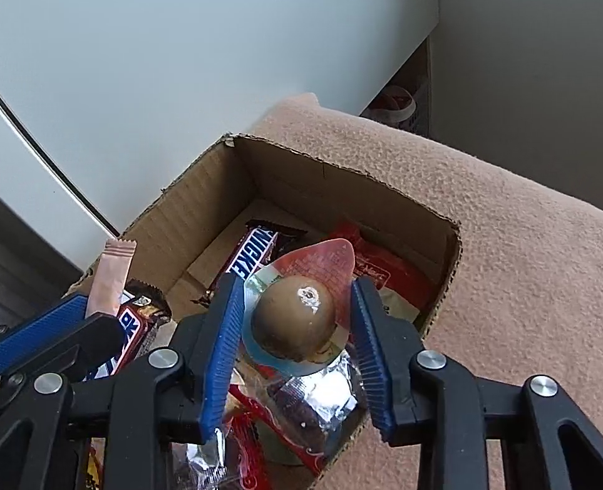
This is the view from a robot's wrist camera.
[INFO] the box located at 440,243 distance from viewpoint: 18.6 cm
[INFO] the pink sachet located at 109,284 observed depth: 14.3 cm
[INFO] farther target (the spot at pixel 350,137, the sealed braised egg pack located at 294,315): the spot at pixel 350,137
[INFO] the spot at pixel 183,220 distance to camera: 24.4 cm
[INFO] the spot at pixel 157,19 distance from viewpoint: 22.3 cm
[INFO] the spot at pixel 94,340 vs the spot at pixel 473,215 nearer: the spot at pixel 94,340
